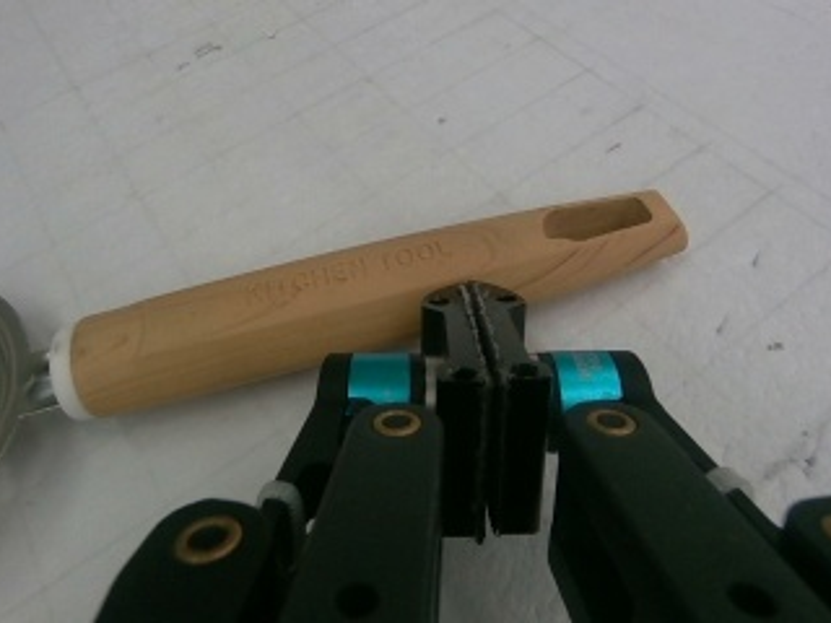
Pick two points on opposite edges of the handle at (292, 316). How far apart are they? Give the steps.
Real size ≈ 12.1 cm
Edge pixels: (51, 377), (679, 220)
Size in pixels = √((679 - 51)² + (377 - 220)²) = 647 px
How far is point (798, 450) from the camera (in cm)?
9.6
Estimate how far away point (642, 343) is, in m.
0.109
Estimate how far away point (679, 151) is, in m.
0.134
